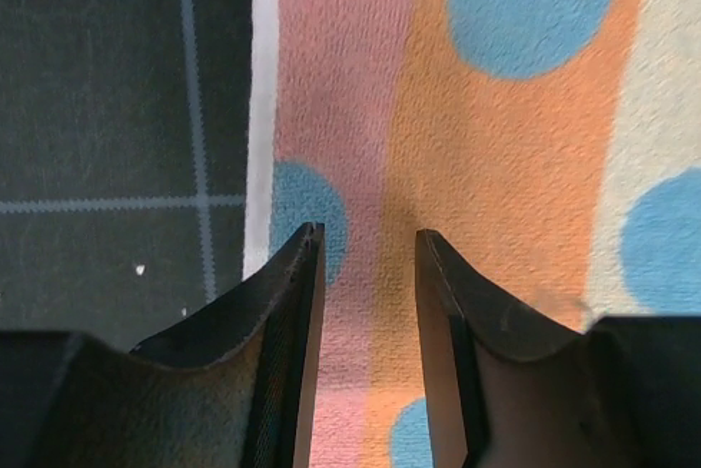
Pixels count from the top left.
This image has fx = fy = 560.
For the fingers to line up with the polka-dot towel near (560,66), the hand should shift 2 inches to the right.
